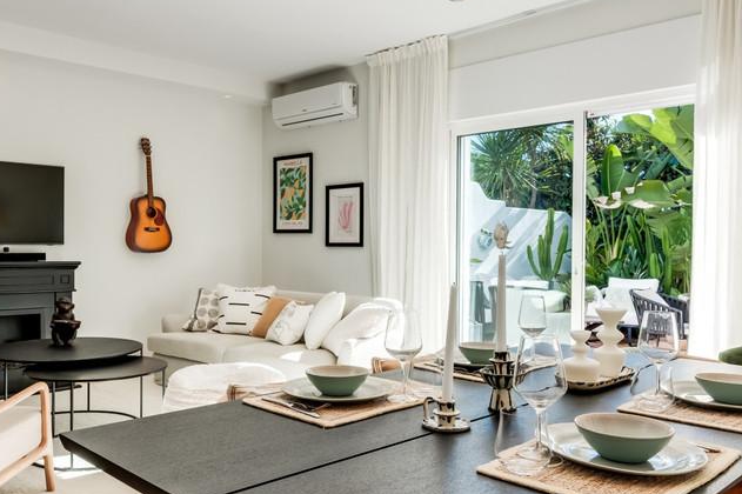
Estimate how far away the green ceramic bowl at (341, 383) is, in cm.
166.6
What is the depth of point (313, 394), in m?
1.703
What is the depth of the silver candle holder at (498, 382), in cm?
158.5
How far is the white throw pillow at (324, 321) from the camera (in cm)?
478.1
